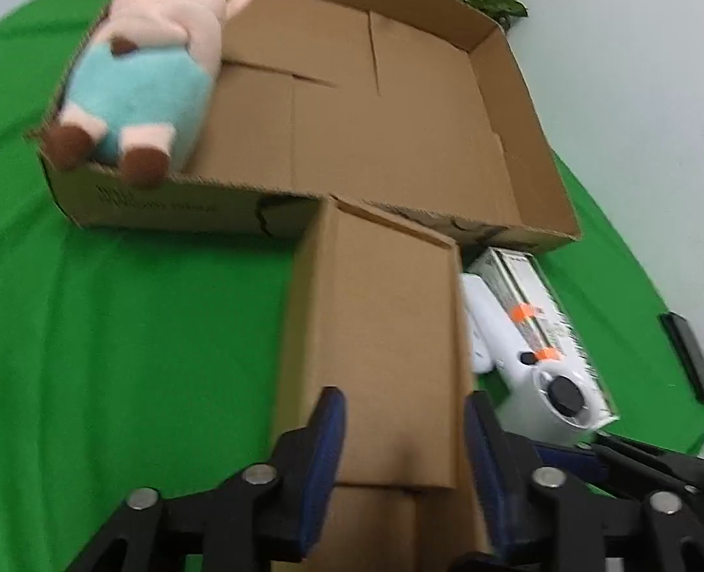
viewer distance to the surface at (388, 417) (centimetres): 15.9
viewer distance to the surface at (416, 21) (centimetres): 45.3
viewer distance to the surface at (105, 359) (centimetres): 18.6
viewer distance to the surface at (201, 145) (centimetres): 27.5
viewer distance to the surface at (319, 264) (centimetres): 17.6
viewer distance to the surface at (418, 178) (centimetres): 37.2
